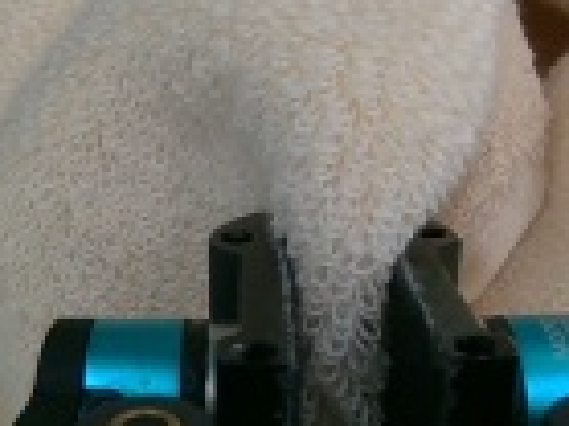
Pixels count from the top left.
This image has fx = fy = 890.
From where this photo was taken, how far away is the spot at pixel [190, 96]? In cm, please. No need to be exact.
11 cm
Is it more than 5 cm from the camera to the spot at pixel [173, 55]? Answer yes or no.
Yes
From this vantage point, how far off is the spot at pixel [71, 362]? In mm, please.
80 mm
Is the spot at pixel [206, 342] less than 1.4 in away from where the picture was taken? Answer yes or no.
No
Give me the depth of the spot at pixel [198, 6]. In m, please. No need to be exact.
0.11 m
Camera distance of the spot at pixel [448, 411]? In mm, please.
78 mm
